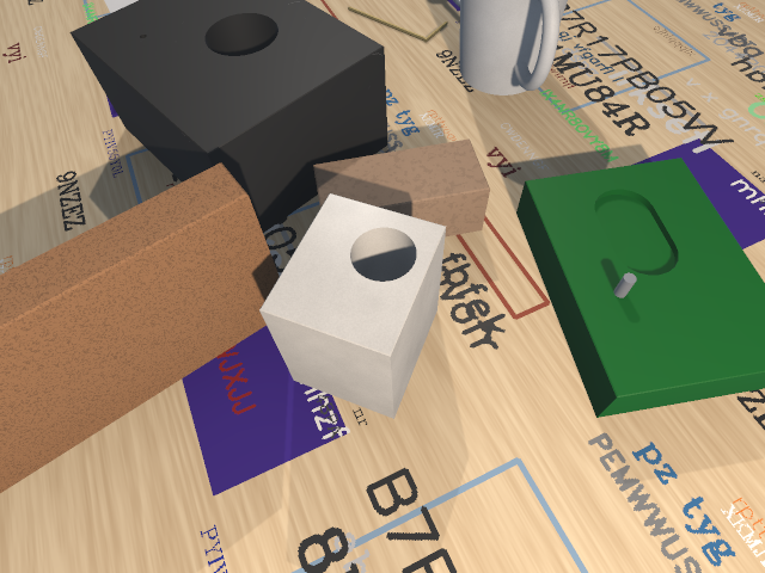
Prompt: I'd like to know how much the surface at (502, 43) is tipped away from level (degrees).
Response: 86°

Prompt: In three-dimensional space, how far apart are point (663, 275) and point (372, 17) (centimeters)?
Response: 32.9 centimetres

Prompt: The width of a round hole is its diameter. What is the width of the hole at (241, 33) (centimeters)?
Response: 4.5 centimetres

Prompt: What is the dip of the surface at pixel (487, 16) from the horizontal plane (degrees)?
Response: 87°

